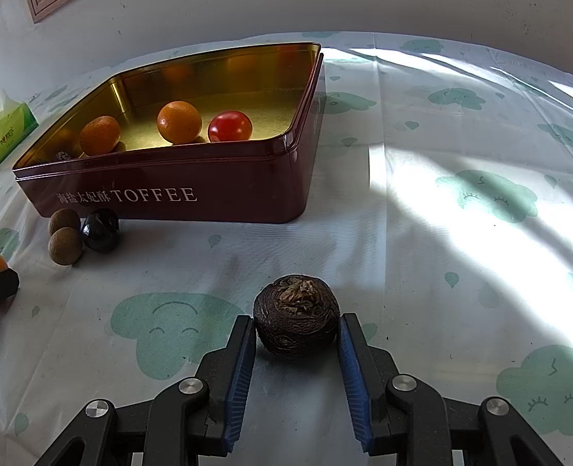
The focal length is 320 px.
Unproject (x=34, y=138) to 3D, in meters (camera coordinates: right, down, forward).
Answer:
(-0.383, -0.147, 0.356)

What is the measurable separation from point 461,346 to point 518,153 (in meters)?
0.17

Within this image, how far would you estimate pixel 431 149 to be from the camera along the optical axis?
20.1 cm

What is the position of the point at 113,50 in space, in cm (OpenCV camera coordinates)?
(-45.4, -48.0, 64.2)

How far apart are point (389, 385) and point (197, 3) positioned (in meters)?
0.73

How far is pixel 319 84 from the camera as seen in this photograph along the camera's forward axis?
8.13 inches

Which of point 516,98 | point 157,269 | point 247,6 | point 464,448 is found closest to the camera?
point 464,448

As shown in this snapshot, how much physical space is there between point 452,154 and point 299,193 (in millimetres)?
118

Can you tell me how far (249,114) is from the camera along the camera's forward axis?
26.2 centimetres

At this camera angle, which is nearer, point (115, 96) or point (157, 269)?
point (157, 269)

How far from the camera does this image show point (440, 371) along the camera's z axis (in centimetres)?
10.6

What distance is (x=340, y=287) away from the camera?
0.14m

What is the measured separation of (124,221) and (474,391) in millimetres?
214

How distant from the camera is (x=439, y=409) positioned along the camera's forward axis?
0.06 m

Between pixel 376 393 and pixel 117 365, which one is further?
pixel 117 365

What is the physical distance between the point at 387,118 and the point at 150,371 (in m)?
0.24

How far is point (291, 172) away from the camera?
0.15m

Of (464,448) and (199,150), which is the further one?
(199,150)

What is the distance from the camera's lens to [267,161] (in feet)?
0.47

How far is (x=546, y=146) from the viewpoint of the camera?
0.646 feet

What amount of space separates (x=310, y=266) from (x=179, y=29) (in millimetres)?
693

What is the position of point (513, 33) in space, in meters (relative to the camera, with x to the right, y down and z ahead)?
(0.435, -0.393, 0.405)

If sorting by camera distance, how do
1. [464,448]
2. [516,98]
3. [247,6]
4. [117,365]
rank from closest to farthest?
1. [464,448]
2. [117,365]
3. [516,98]
4. [247,6]
